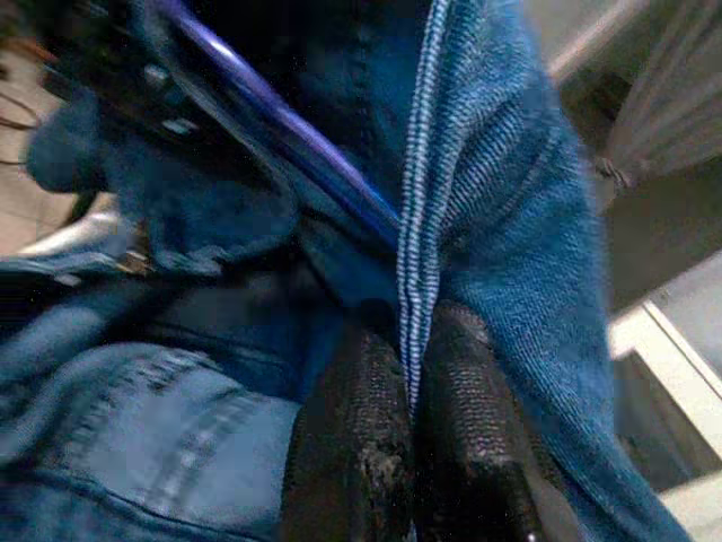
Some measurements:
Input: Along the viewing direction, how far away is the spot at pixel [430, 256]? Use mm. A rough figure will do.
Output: 79
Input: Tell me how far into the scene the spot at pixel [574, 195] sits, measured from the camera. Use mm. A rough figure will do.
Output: 96
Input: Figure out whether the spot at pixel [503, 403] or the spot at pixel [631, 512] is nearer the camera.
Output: spot at pixel [503, 403]
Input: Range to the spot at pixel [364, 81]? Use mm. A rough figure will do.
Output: 105
